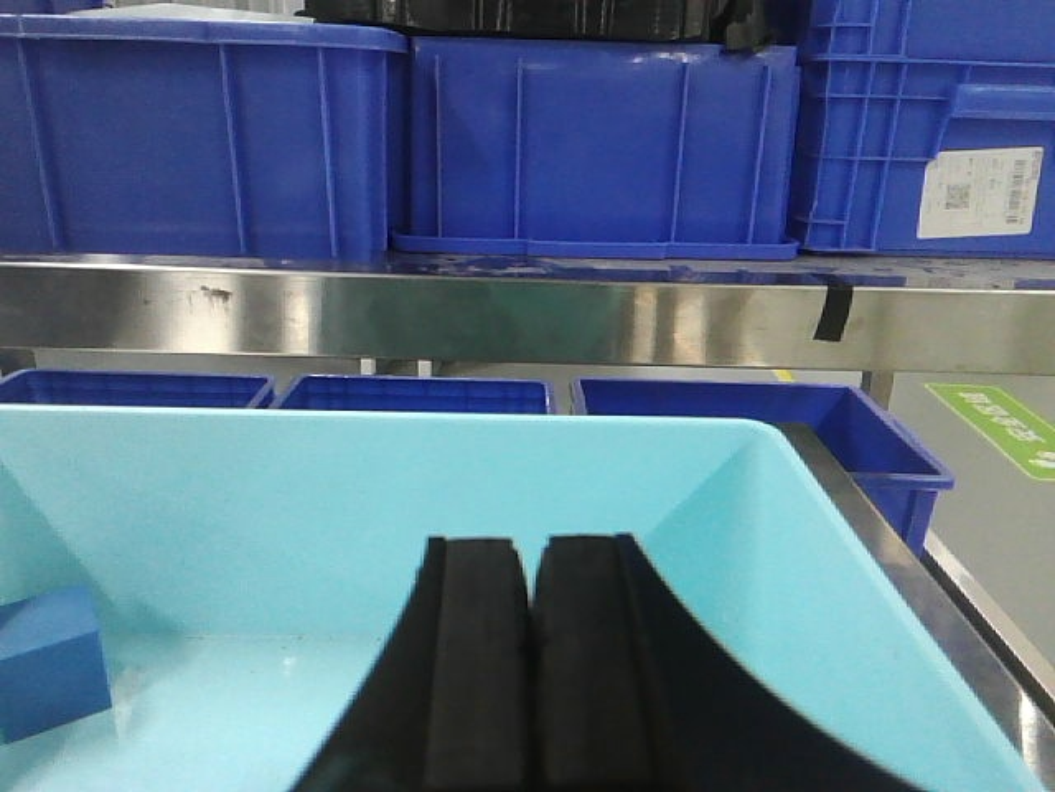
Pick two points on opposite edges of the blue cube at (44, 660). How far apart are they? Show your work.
Actual span ≈ 4.7 cm
Edges: (31, 599), (59, 726)
Span in the image = √((59 - 31)² + (726 - 599)²) = 130 px
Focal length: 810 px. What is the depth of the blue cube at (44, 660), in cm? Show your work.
Depth = focal length × actual span / span in the image = 810 × 4.7 / 130 = 29.3 cm
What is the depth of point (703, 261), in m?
0.694
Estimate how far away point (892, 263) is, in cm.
69.9
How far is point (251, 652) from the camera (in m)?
0.333
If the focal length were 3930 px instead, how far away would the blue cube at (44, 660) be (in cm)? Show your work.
Depth = focal length × actual span / span in the image = 3930 × 4.7 / 130 = 142.1 cm
